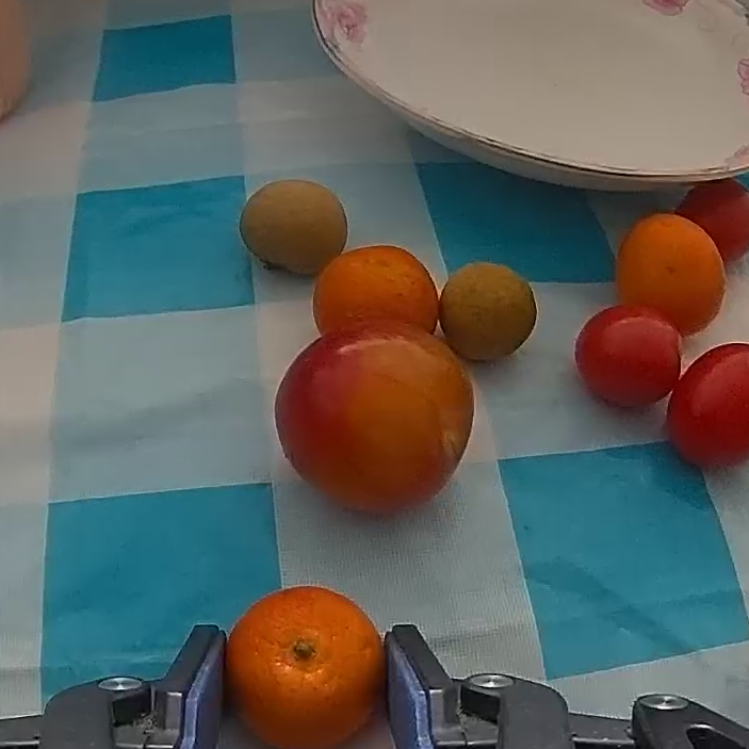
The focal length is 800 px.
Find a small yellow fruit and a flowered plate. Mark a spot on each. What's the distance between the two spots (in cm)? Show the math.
Small yellow fruit: pixel (487, 311), depth ≈ 19.7 cm
Flowered plate: pixel (558, 57), depth ≈ 27.4 cm
Gap across the image ≈ 13.3 cm
Depth gap = 27.4 − 19.7 = 7.7 cm
Distance = √(gap across the image² + depth gap²) = √(13.3² + 7.7²) = 15.4 cm
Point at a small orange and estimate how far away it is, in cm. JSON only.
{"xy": [304, 657], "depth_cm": 13.8}
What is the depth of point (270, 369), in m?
0.211
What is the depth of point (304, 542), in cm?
18.6
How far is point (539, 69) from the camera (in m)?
0.270
